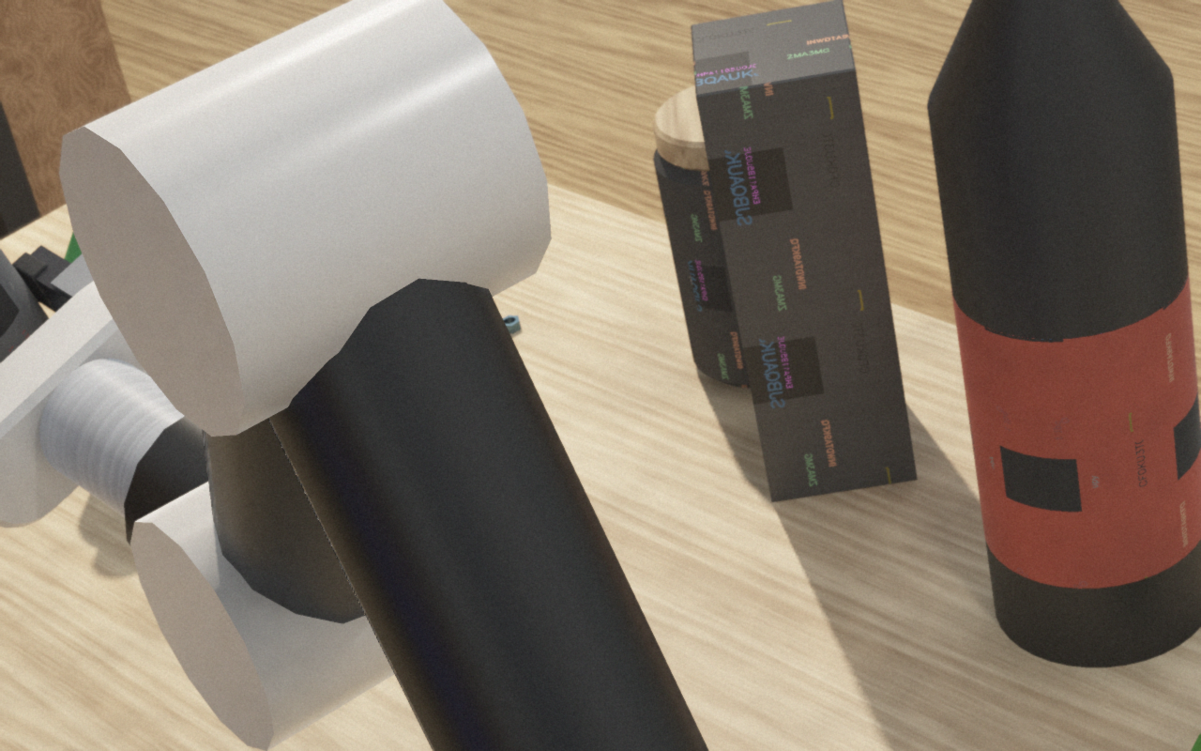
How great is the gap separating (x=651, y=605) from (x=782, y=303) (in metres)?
0.140

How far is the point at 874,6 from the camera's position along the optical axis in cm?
320.2

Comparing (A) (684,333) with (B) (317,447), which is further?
(A) (684,333)

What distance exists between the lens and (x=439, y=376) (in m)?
0.691

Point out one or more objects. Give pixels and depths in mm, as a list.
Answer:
- nut (512,323): 1333 mm

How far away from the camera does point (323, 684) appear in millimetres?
893

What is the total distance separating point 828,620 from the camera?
3.596ft

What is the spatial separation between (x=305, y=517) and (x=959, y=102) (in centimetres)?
28.6

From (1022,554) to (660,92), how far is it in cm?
213.1

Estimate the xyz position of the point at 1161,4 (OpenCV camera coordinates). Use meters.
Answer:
(0.650, -0.430, 3.065)

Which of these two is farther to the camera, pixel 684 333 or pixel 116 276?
pixel 684 333

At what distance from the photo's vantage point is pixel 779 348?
1128mm

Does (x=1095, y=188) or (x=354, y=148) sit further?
(x=1095, y=188)

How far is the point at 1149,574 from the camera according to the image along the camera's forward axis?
3.337ft

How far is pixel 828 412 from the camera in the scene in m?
1.146

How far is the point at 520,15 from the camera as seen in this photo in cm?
337.1

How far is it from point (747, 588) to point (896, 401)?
104 mm

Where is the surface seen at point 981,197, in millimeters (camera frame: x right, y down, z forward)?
(135, -63, 939)
